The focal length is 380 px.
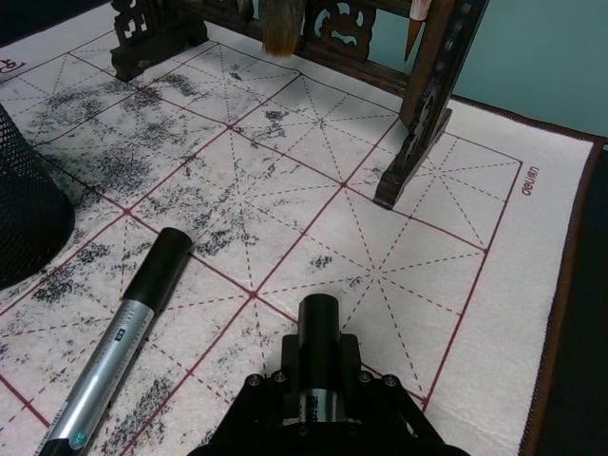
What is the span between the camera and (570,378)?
0.178 metres

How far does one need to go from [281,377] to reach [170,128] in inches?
8.56

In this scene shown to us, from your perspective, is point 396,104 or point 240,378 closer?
point 240,378

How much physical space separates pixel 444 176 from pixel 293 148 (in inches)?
4.31

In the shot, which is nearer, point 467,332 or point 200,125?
point 467,332

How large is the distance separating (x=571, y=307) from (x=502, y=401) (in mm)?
72

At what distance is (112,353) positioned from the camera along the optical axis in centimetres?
16.5

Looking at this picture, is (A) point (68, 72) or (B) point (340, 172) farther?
(A) point (68, 72)

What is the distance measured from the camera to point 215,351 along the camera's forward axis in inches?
7.17

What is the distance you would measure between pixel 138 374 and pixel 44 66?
30.3 centimetres

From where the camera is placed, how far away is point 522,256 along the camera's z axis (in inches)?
8.77

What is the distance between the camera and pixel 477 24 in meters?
0.188

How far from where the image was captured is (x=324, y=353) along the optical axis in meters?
0.149

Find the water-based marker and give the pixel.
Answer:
(317, 333)

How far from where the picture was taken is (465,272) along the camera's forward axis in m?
0.214

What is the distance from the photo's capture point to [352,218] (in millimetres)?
237

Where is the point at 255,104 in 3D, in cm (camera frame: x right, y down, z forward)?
(-3.8, -10.1, 30.6)

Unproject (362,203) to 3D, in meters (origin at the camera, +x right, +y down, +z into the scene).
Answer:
(0.040, -0.016, 0.244)
